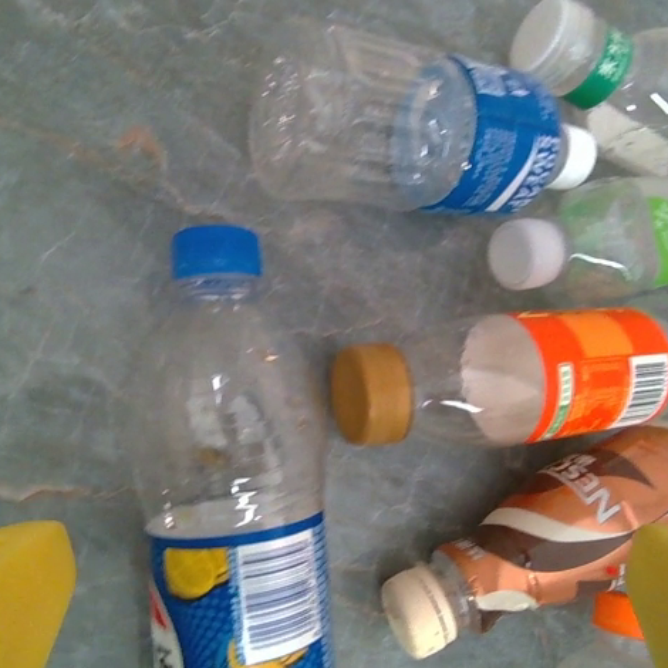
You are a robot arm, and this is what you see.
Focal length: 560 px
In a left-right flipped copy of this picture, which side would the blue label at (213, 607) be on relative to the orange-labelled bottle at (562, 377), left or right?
Right.

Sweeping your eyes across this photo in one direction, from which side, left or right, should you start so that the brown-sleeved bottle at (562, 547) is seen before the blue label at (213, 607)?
Right.

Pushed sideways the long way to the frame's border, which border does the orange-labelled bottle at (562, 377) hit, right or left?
Left.

